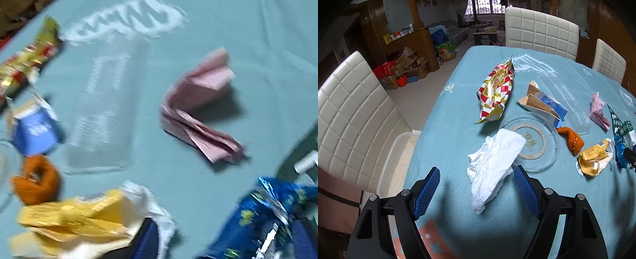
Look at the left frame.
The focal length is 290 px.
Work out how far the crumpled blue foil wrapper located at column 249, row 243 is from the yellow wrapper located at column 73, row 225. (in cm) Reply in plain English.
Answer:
9.9 centimeters or so.
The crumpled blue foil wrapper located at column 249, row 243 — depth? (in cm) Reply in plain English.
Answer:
Looks like 11.7 centimeters.
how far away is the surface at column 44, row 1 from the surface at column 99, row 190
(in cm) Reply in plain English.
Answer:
I get 225.9 centimeters.
